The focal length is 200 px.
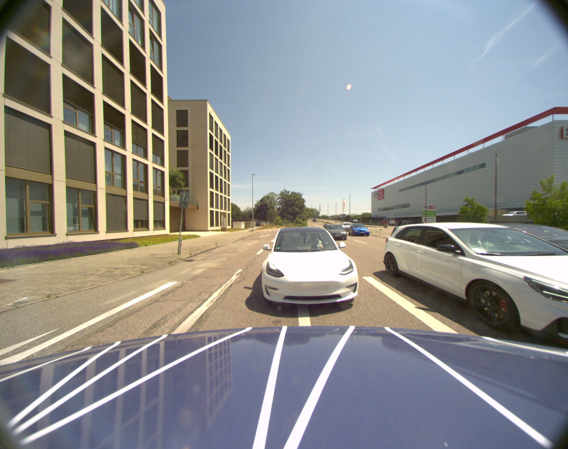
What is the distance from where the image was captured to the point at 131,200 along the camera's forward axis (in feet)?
58.4

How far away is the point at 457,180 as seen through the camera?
262 ft

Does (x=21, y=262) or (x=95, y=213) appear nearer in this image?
(x=21, y=262)

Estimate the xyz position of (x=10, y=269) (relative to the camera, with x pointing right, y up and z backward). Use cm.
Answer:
(-985, -153, -716)

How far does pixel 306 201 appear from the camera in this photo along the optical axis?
3028 inches

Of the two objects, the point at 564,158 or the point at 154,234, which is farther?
the point at 564,158

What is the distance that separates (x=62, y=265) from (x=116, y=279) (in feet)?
13.2

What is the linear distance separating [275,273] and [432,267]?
2.98 m

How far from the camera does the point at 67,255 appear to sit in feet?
29.6

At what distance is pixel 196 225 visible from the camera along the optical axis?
116ft

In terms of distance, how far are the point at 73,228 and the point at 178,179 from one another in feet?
65.4

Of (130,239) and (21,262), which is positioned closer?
(21,262)

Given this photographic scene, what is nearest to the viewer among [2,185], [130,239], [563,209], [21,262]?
[21,262]

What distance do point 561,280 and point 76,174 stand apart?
68.5 ft

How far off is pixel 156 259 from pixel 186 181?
2888 cm

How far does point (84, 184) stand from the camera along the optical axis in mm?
13724

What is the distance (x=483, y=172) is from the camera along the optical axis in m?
69.0

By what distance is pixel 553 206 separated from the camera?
24.5 meters

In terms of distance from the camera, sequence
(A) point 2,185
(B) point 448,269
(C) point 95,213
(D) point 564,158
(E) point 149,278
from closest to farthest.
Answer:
1. (B) point 448,269
2. (E) point 149,278
3. (A) point 2,185
4. (C) point 95,213
5. (D) point 564,158

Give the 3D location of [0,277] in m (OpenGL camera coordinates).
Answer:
(-9.35, -1.65, -6.55)

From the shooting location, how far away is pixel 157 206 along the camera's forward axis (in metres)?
21.6

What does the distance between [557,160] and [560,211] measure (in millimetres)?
46174

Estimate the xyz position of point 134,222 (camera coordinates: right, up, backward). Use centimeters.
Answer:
(-1422, 43, -1888)
